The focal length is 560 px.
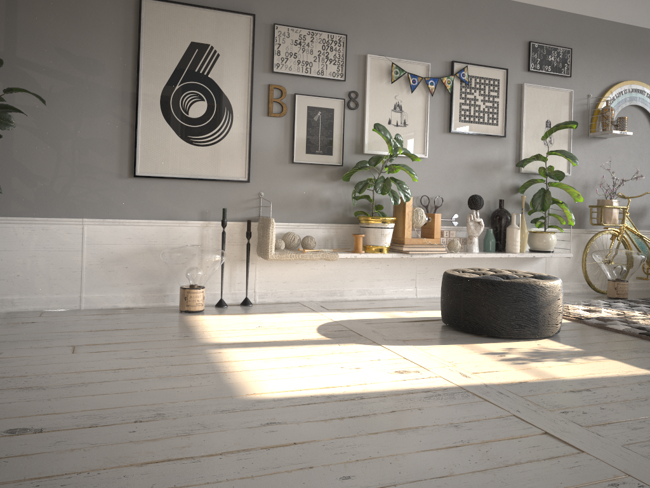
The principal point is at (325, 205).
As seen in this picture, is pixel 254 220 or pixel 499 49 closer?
pixel 254 220

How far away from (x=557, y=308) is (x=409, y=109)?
2.04 m

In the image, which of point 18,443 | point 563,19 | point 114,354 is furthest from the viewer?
point 563,19

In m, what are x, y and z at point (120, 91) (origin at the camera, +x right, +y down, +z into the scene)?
(-1.39, -0.77, 3.82)

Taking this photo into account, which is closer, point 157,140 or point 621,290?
point 157,140

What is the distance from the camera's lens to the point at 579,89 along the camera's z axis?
532 centimetres

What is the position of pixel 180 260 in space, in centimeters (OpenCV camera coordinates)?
(-91, 34, 354)

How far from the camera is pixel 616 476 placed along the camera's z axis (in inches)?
61.5

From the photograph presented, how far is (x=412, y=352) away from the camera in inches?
112

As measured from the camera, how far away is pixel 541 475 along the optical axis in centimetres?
155

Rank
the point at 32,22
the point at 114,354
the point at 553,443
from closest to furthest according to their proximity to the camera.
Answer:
1. the point at 553,443
2. the point at 114,354
3. the point at 32,22

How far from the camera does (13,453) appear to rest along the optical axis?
159cm

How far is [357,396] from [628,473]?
3.07 ft

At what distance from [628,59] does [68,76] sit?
5.08 metres

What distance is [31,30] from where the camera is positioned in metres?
3.61

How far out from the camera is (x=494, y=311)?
3207 millimetres

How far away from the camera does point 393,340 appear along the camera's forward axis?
10.2ft

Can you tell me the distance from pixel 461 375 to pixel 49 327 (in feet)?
7.37

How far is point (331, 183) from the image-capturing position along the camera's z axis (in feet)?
14.4

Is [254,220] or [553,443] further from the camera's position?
[254,220]

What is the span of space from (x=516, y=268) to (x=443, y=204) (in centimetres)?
96

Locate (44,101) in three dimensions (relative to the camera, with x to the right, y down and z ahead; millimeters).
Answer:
(-1515, -559, 3036)

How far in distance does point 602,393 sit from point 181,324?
2.25 metres
